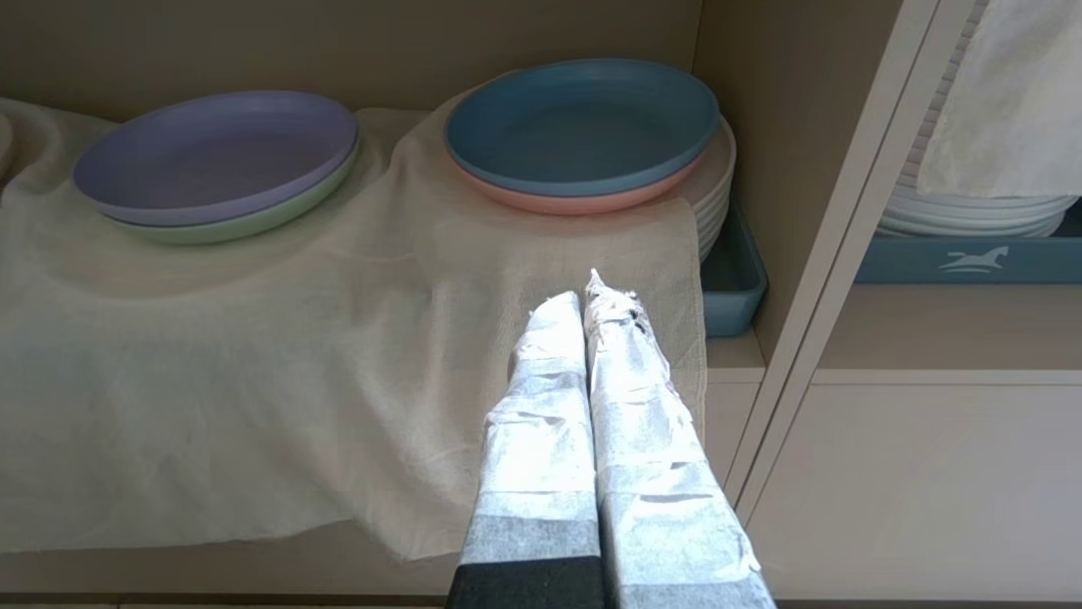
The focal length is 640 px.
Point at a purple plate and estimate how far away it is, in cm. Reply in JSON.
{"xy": [207, 160], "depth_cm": 49.0}
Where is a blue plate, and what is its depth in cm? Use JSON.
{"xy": [582, 128], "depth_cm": 49.8}
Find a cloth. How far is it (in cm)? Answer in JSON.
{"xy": [164, 396], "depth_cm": 42.1}
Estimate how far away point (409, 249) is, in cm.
42.5
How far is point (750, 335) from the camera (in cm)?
44.6
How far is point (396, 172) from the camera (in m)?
0.461
